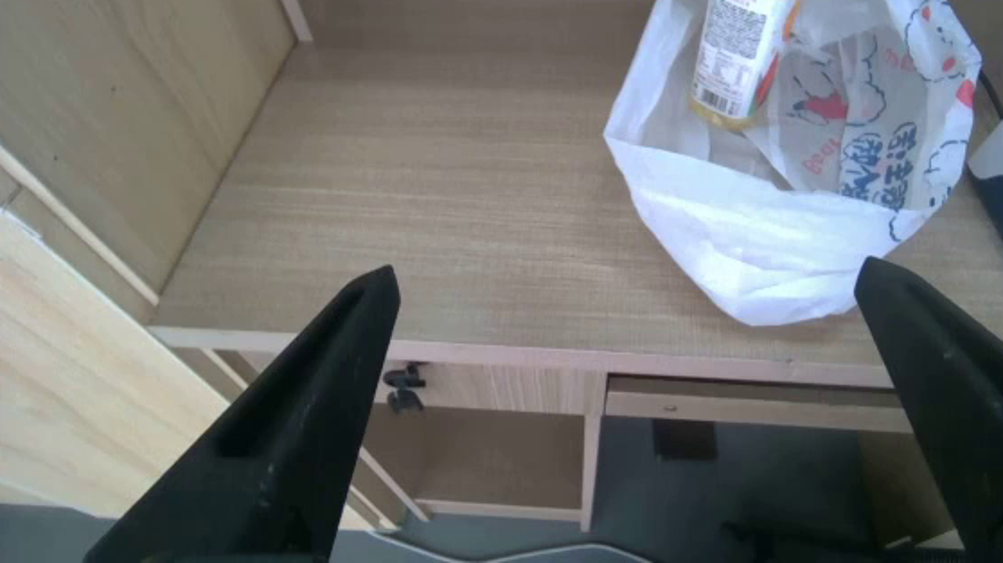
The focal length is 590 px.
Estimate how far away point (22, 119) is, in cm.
30.7
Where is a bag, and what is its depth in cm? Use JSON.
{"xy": [804, 171], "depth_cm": 47.3}
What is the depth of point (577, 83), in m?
0.546
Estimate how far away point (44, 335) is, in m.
0.421
